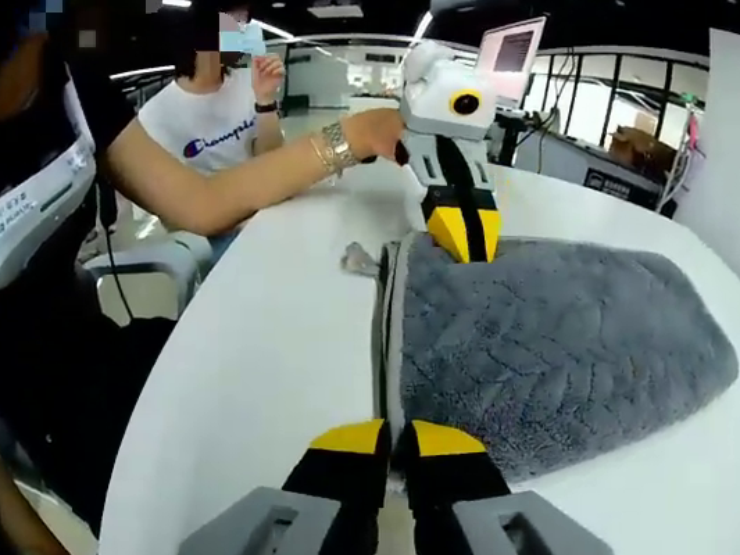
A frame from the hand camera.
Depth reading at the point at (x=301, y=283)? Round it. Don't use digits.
Twenty-two centimetres.
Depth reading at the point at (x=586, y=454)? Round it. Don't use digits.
Nine centimetres.
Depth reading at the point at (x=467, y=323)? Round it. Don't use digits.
Sixteen centimetres.
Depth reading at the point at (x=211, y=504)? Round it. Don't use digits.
Nine centimetres.
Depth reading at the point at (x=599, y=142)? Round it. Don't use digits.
Two hundred eighty-six centimetres.
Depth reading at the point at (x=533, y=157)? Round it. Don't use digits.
Two hundred thirteen centimetres.
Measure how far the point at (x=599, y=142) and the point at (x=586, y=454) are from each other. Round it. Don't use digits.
Four hundred sixty-two centimetres.
